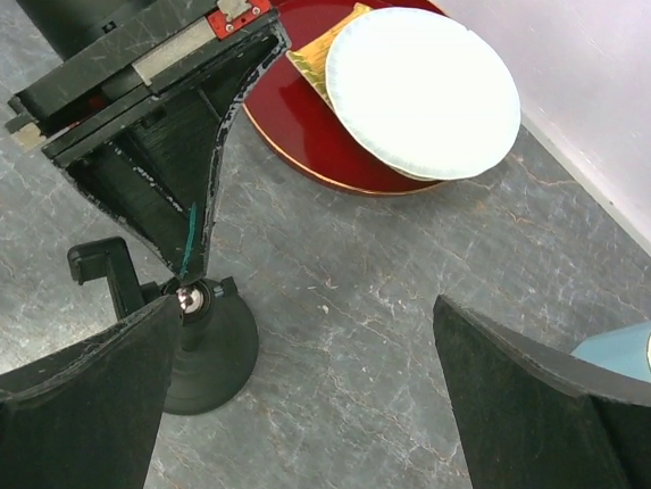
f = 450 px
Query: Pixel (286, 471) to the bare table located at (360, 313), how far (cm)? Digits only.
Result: 14.9
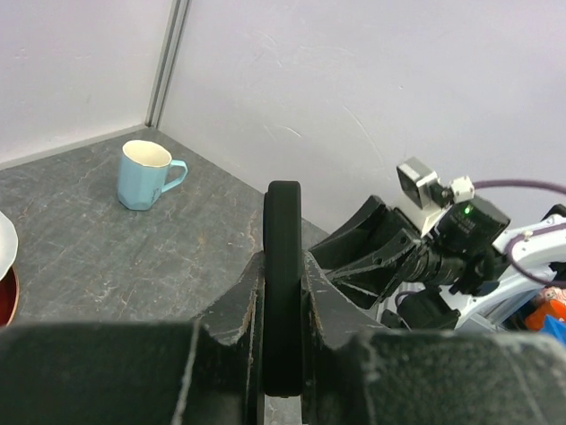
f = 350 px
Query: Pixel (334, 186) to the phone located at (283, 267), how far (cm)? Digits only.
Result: 76.8
